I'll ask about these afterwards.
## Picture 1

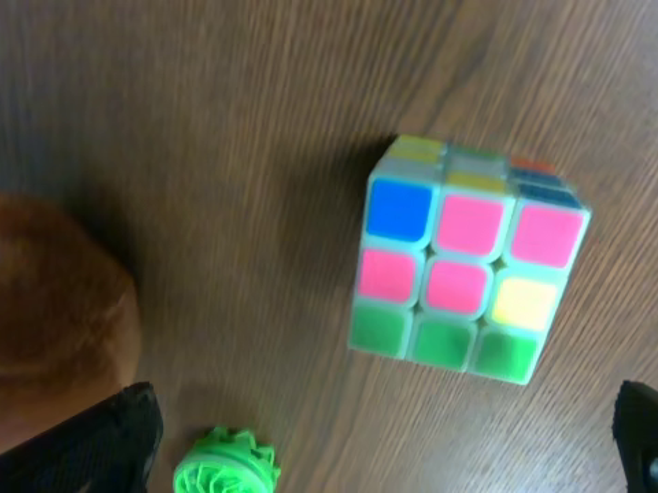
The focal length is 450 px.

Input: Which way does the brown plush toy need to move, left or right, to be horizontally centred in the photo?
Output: right
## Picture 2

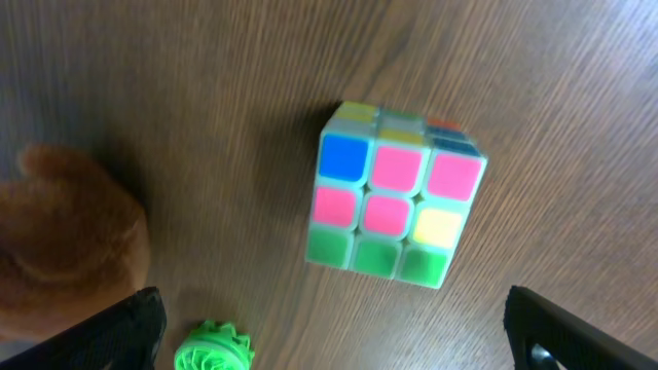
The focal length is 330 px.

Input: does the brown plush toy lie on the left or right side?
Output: left
